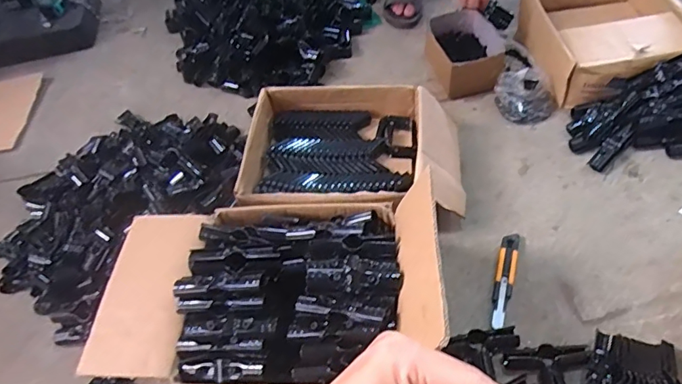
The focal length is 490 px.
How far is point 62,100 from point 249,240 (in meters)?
0.822

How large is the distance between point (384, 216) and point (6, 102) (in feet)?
3.421

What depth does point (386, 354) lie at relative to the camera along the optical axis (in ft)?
0.877

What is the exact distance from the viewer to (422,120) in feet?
2.976

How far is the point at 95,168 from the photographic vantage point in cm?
107.2

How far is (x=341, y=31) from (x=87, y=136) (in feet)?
2.174

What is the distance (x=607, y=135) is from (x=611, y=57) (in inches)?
6.21

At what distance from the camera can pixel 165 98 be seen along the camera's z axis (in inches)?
48.78

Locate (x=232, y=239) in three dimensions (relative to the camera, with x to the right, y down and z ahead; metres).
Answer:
(-0.169, 0.075, 0.796)

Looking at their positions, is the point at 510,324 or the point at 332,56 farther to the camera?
the point at 332,56

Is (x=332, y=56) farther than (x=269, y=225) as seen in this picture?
Yes

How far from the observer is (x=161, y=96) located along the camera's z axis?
124.2 centimetres

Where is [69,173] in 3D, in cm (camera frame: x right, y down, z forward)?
(-55.5, -3.8, 105.7)

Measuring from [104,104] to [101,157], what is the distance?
0.813ft

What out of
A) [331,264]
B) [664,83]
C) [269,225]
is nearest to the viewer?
[331,264]

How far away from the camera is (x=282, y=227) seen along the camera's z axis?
2.777 ft

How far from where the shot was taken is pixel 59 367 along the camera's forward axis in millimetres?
870

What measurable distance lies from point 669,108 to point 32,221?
1.276 m

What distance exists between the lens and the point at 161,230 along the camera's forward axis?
825 mm

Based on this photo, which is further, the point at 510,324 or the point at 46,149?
the point at 46,149

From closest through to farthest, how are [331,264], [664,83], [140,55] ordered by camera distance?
[331,264] < [664,83] < [140,55]

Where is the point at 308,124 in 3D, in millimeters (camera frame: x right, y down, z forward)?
(-68, -145, 1060)

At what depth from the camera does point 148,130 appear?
1136 millimetres
